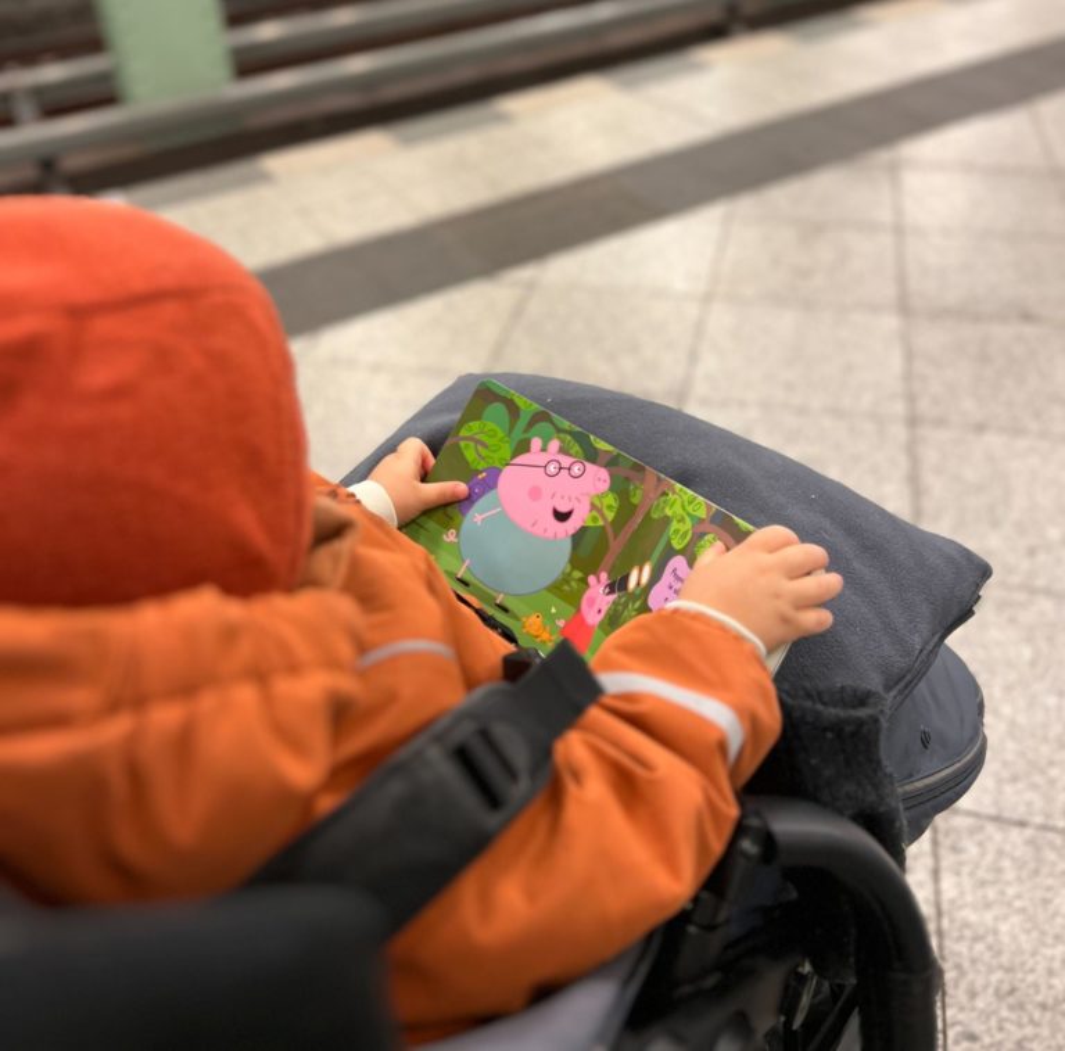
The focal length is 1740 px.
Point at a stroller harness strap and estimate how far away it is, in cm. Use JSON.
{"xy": [443, 792], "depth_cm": 70.5}
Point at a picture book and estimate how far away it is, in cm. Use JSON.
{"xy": [559, 524], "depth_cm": 96.9}
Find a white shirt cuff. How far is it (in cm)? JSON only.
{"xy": [721, 620], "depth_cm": 82.9}
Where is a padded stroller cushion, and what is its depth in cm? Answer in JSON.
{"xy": [793, 495], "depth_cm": 96.7}
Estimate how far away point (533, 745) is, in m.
0.730
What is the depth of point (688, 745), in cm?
77.4
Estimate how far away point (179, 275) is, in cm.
68.7
